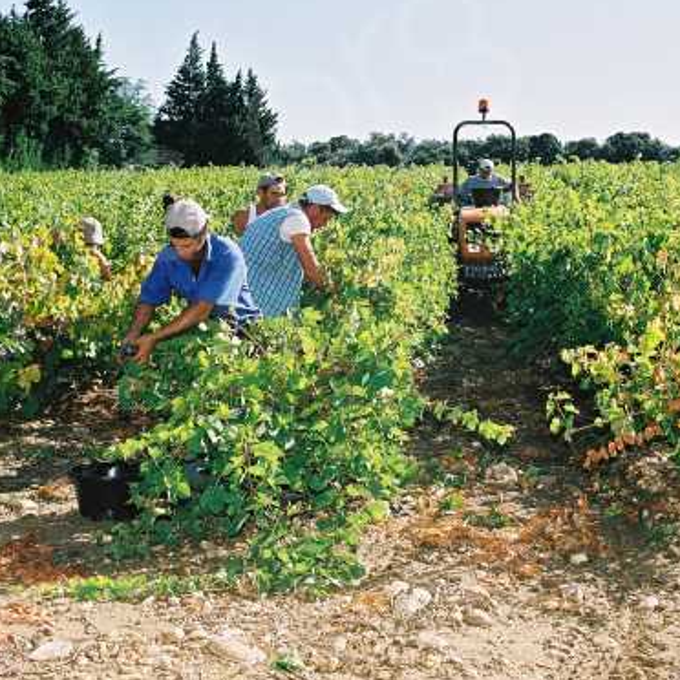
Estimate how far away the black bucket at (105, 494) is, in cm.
559.4
